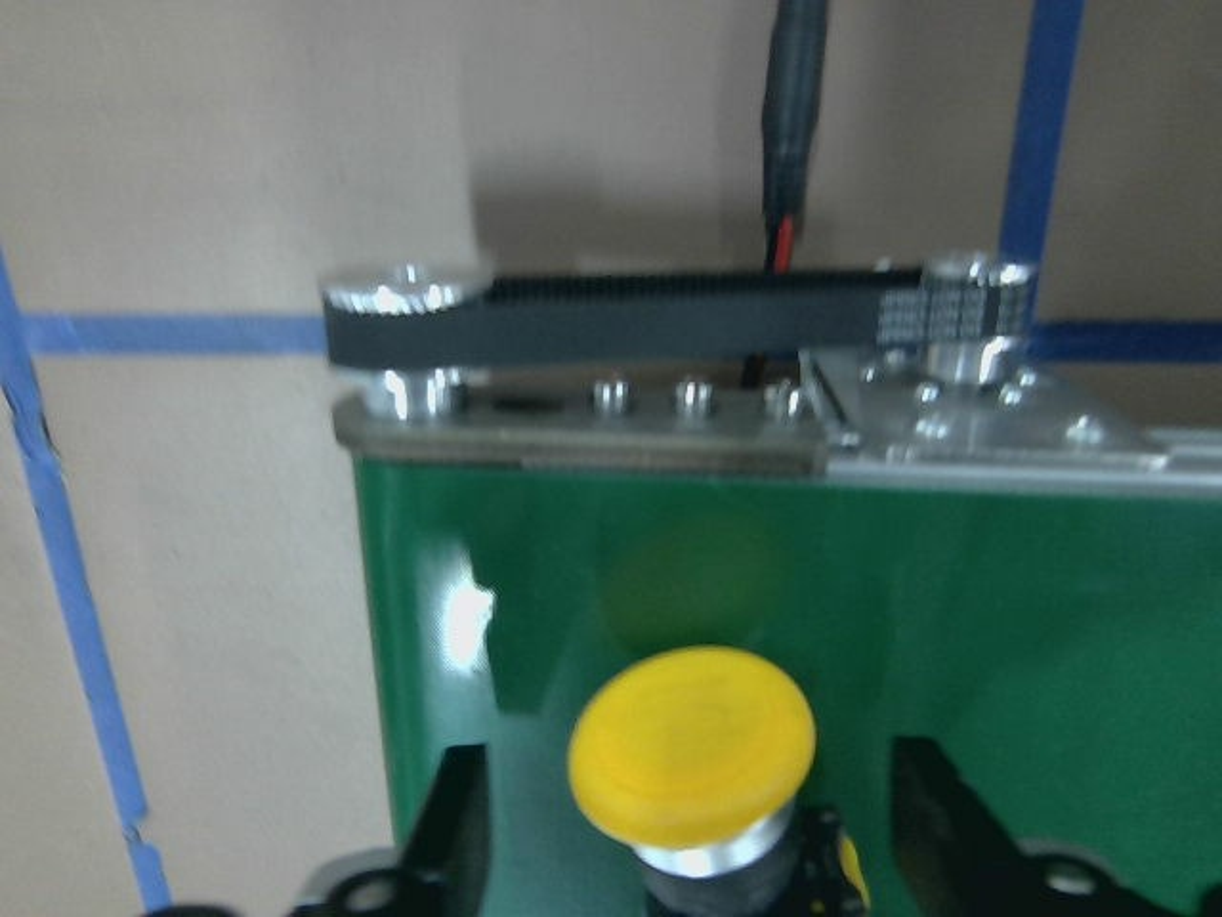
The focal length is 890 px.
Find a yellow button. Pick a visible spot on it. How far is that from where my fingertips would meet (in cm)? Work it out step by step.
Where the fingertips would meet: pixel (685, 779), depth ≈ 16.0 cm
Yellow button: pixel (694, 744), depth ≈ 14.8 cm
Forward = object depth - fingertip depth = 14.8 - 16.0 = -1.2 cm
Right of the fingertips ≈ 0.1 cm
Down from the fingertips ≈ -1.0 cm
Distance = √(forward² + right² + down²) = √((-1.2)² + 0.1² + (-1.0)²) = 1.6 cm
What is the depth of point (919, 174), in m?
0.19
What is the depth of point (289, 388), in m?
0.22
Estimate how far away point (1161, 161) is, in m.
0.19
